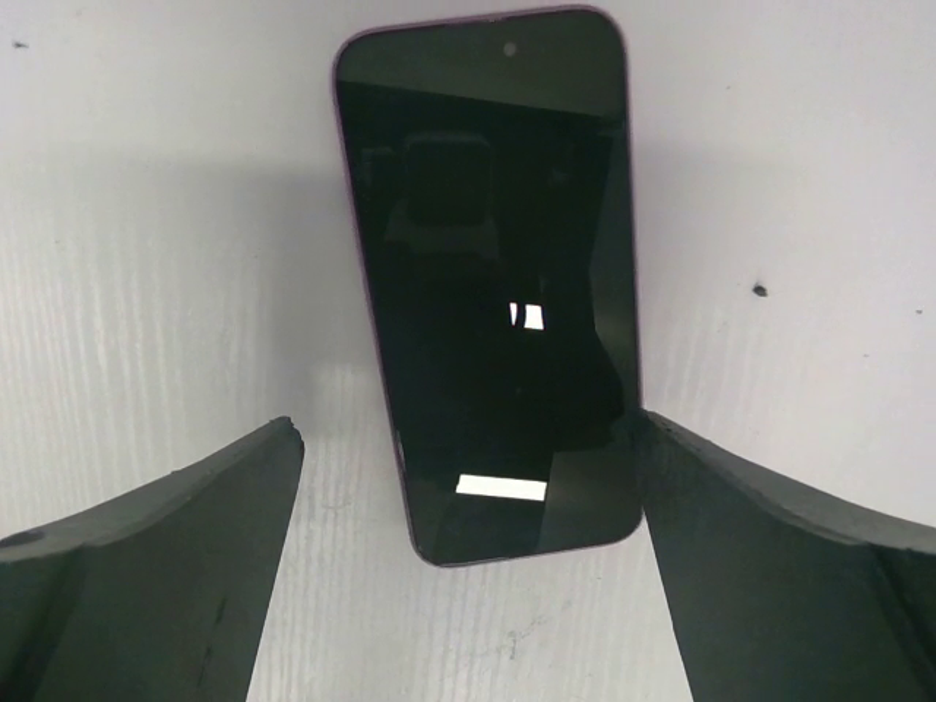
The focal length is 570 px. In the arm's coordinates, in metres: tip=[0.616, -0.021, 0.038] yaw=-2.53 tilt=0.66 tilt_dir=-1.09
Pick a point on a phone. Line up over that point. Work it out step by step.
Phone: at (486, 130)
Where the gripper would land: (461, 412)
Offset right in the image ≈ 0.006 m
Offset up in the image ≈ 0.074 m
Image right, in the arm's axes = (cos(yaw), sin(yaw)) = (cos(-2.53), sin(-2.53)) = (-0.819, -0.574)
Image up, in the arm's axes = (-sin(yaw), cos(yaw)) = (0.574, -0.819)
Move = offset right × image right + offset up × image up = 0.006 × (-0.819, -0.574) + 0.074 × (0.574, -0.819) = (0.038, -0.064) m
Goal = tip + move = (0.616, -0.021) + (0.038, -0.064) = (0.654, -0.085) m
Distance to move = √(0.038² + (-0.064)²) = 0.074 m
Lined up already (within 0.02 m)? 0.074 ≥ 0.02, so no
